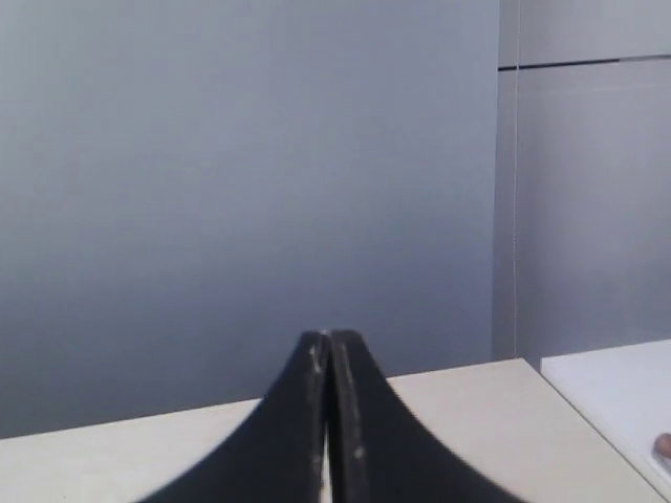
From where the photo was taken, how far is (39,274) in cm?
85.9

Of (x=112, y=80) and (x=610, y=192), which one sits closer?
(x=112, y=80)

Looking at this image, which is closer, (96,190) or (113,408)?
(96,190)

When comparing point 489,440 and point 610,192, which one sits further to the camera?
point 610,192

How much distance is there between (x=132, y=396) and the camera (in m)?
0.937

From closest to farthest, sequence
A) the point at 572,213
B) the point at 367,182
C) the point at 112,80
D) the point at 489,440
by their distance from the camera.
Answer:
the point at 489,440
the point at 112,80
the point at 367,182
the point at 572,213

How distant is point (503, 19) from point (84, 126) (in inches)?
28.44

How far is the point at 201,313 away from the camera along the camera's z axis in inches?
36.23

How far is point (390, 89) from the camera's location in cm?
87.6

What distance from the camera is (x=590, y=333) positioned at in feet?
3.546

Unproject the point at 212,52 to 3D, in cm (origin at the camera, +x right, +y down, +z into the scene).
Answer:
(-19.1, -27.8, 81.5)

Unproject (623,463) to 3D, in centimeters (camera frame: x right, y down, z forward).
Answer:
(31.0, 25.1, 55.9)

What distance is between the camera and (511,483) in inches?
21.42

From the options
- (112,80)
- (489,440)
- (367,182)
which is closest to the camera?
(489,440)

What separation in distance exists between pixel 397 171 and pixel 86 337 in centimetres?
61.1

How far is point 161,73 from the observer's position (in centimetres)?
81.2

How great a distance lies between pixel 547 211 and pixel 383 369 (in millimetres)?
442

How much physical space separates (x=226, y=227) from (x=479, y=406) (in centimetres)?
49.0

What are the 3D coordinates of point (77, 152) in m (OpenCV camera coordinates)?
(-0.406, -0.123, 0.823)

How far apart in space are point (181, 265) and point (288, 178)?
0.780ft

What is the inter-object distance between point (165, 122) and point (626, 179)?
854 millimetres

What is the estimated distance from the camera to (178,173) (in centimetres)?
85.5

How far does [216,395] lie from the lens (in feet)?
3.179
